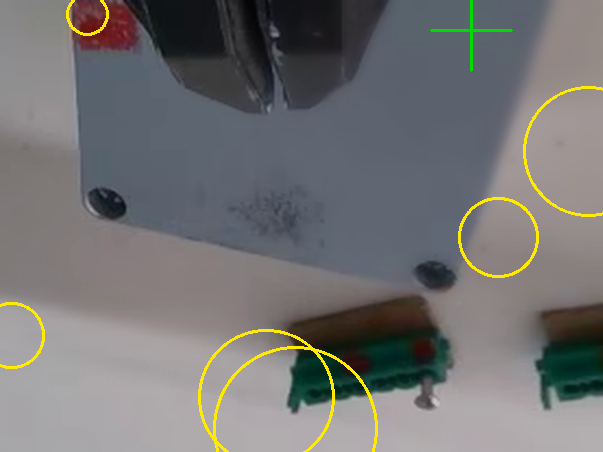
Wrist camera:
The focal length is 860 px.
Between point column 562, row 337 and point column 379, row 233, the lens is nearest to point column 379, row 233.
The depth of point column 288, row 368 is 0.275 meters.
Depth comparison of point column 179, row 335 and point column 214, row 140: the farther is point column 179, row 335.
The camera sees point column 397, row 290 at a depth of 0.242 meters.
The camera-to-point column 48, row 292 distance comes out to 0.274 meters.
